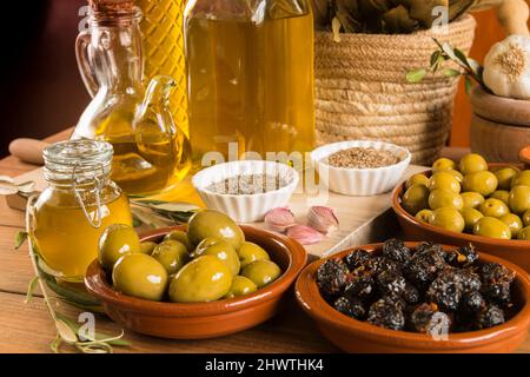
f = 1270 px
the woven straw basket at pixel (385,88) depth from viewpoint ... 114.8cm.
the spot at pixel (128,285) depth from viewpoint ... 79.7cm.
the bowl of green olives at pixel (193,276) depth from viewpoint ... 79.0cm.
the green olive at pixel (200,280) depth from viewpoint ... 78.7cm.
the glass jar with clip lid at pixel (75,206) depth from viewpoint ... 87.2cm.
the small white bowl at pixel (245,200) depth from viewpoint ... 97.0cm.
